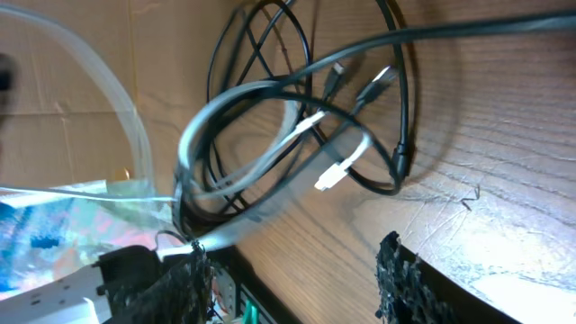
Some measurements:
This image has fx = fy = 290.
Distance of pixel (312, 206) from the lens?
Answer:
Around 283 mm
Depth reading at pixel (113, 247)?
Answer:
Around 941 mm
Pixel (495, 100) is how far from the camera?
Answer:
Around 152 mm
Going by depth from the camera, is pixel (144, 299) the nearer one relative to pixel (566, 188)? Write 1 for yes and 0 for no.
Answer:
1
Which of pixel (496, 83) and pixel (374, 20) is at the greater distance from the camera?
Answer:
Pixel (374, 20)
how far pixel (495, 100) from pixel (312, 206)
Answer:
Around 173 mm
